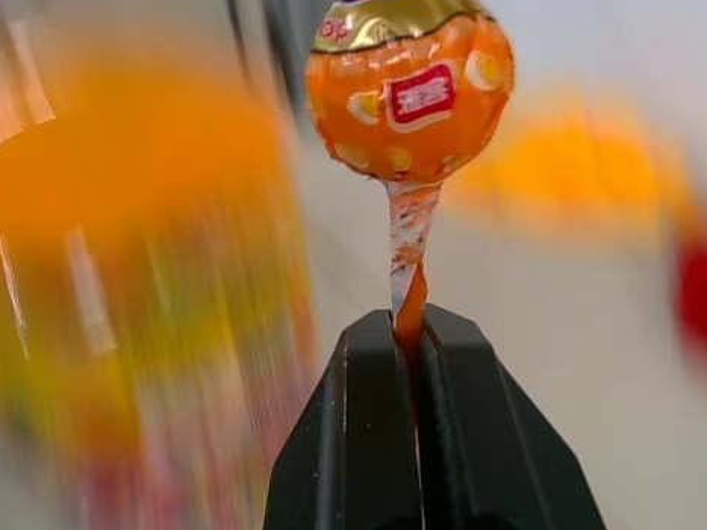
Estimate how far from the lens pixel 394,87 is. 8.1cm
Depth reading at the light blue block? not in the image
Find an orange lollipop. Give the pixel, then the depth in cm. 411,68, 8.0cm
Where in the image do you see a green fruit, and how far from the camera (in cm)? not in view
